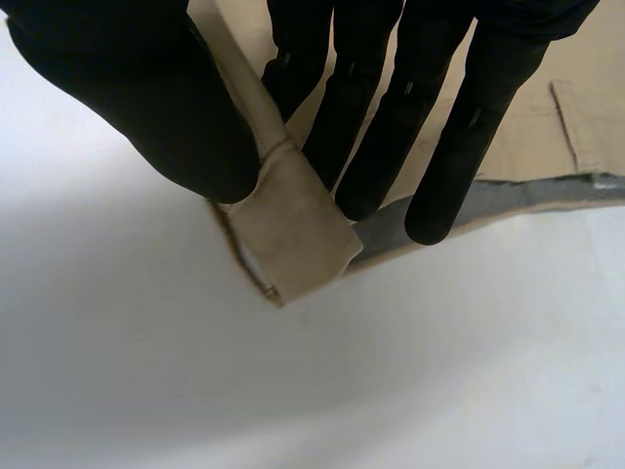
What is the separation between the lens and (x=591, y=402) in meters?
0.198

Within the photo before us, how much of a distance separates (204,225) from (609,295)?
221 mm

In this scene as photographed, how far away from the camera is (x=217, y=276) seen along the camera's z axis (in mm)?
171

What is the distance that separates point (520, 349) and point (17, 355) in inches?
9.05

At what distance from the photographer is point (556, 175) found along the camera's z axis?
225 millimetres

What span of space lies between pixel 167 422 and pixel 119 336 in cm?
4.2

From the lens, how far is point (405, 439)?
179mm

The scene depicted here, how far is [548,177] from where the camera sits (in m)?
0.223

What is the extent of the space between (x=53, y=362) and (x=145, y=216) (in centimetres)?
7.1

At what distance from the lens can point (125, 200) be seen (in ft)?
0.550

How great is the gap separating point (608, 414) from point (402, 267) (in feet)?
0.449

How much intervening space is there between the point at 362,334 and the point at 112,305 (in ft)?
0.364

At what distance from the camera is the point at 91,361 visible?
6.29 inches

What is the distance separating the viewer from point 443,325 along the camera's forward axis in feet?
0.609

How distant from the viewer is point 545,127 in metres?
0.233

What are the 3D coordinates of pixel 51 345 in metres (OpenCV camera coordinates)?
(-0.107, 0.047, 0.158)

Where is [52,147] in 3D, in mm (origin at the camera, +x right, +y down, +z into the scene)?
(-111, -37, 165)

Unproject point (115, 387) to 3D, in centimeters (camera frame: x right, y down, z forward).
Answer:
(-8.1, 6.6, 16.0)
